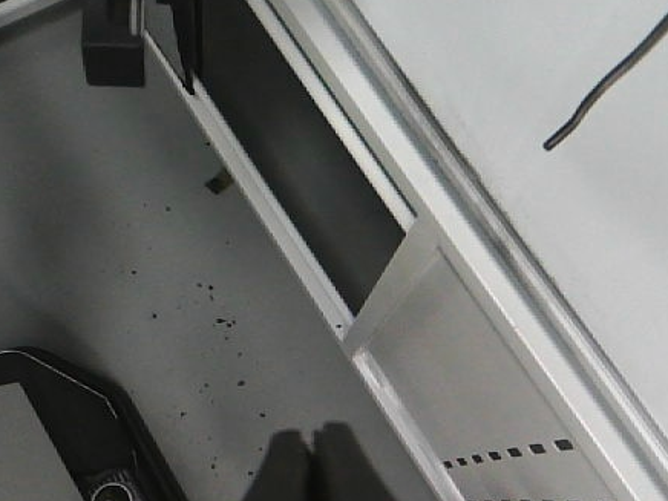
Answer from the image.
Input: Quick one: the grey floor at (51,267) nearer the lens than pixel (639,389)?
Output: No
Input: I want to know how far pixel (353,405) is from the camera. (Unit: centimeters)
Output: 111.9 centimeters
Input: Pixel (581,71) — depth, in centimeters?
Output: 24.6 centimeters
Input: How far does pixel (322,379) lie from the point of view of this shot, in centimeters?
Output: 112.9 centimeters
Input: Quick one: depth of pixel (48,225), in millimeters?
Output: 1177 millimeters
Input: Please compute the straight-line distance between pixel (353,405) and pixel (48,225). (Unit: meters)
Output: 0.553 meters
